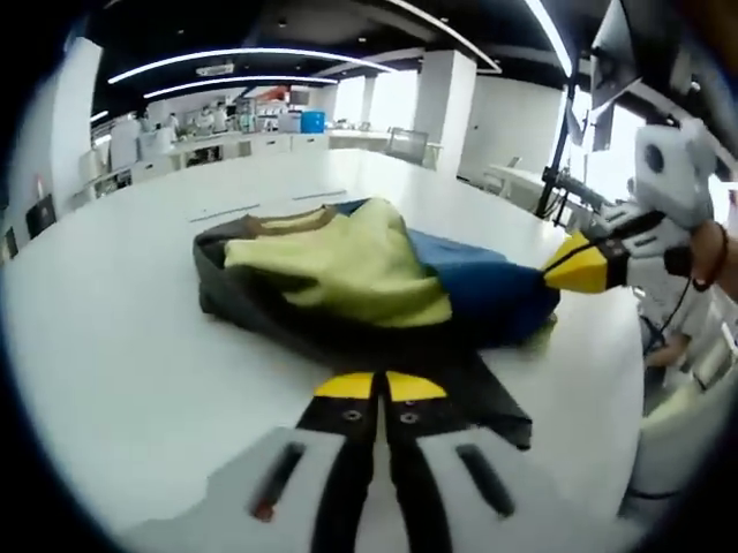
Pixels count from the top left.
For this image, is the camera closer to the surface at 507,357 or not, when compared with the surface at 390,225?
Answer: Yes.
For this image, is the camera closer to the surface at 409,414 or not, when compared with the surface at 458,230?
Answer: Yes.
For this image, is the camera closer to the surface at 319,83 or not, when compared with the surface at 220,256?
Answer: No.
